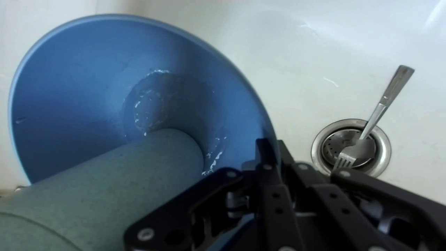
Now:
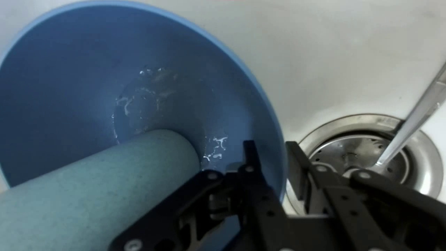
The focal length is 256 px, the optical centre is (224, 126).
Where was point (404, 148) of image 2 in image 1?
[371, 135]
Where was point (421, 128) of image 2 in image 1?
[377, 125]
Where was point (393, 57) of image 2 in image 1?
[360, 94]
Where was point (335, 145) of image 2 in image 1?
[338, 135]
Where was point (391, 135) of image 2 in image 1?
[364, 129]
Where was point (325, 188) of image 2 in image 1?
on the gripper
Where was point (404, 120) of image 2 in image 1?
[368, 121]
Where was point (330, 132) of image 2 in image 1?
[334, 129]
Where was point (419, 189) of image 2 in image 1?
[381, 156]
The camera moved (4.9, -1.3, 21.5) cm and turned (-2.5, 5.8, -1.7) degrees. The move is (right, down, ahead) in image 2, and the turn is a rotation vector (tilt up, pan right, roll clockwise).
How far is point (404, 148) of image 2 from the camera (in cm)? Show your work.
Same point in image 1: (371, 135)
Lens distortion: small
With the camera's turn undone = (371, 135) rotated by (2.5, -5.8, 1.7) degrees = (338, 127)
Disparity in x = 338 - 404 = -66 px
Pixels from centre = 338 - 224 = 114 px
Depth = (focal length * move right - pixels from centre * move ahead) / disparity = (256 * 4.9 - 114 * 21.5) / (-66) = (1254.4 - 2451) / (-66) = -1196.6 / (-66) = 18.1 cm
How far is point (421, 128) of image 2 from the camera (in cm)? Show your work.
Same point in image 1: (377, 125)
Lens distortion: small
With the camera's turn undone = (377, 125) rotated by (2.5, -5.8, 1.7) degrees = (344, 118)
Disparity in x = 344 - 421 = -77 px
Pixels from centre = 344 - 224 = 120 px
Depth = (focal length * move right - pixels from centre * move ahead) / disparity = (256 * 4.9 - 120 * 21.5) / (-77) = (1254.4 - 2580) / (-77) = -1325.6 / (-77) = 17.2 cm
